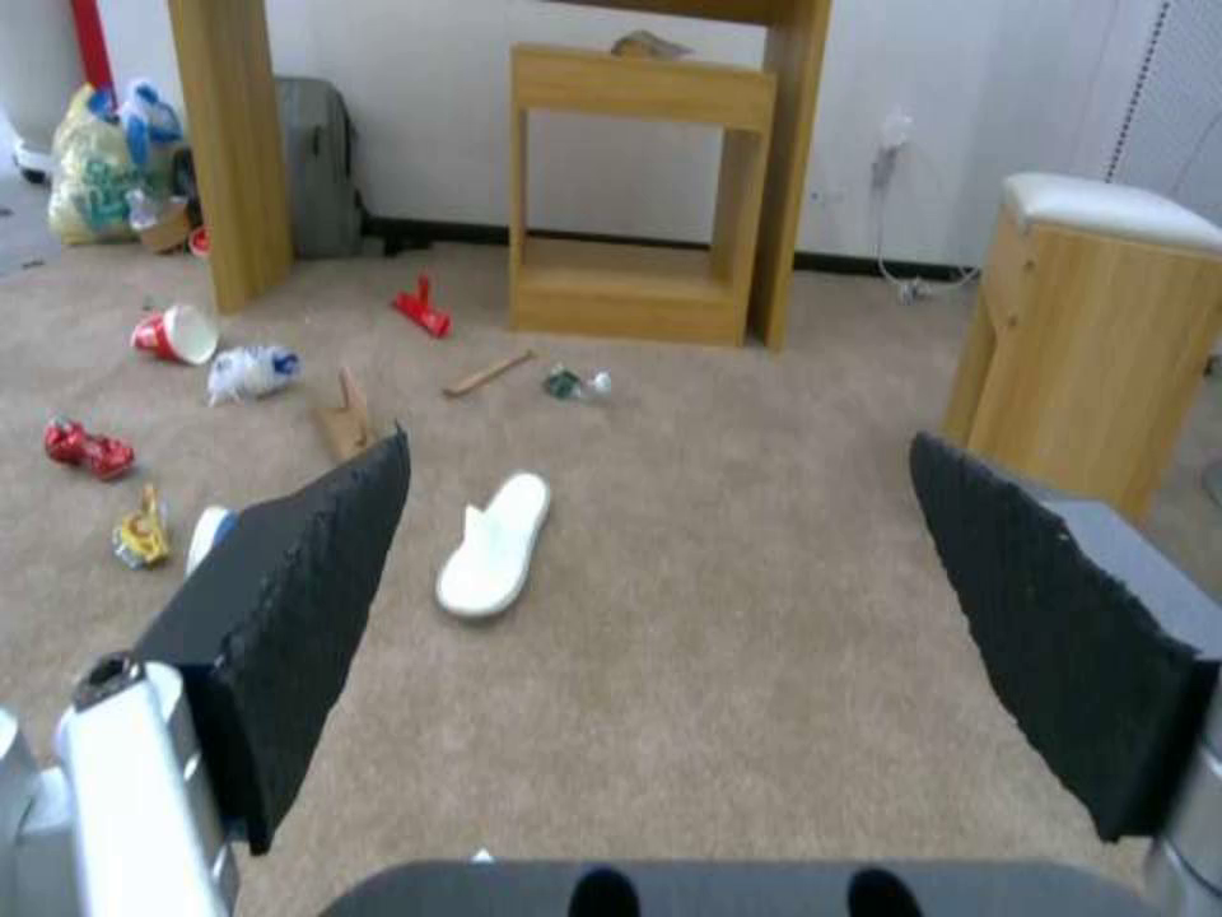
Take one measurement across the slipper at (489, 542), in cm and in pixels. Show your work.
True span ≈ 9.5 cm
Opposite edges: (465, 532), (529, 558)
Span in the image = √((529 - 465)² + (558 - 532)²) = 69 px
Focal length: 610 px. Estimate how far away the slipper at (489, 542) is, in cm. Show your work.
Distance from the camera = focal length · true span / span in the image = 610 · 9.5 / 69 = 84.0 cm
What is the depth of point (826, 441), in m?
1.225
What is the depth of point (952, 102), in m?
1.967
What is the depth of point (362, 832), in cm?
57.4
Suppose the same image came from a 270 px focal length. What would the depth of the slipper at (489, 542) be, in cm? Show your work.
Distance from the camera = focal length · true span / span in the image = 270 · 9.5 / 69 = 37.2 cm
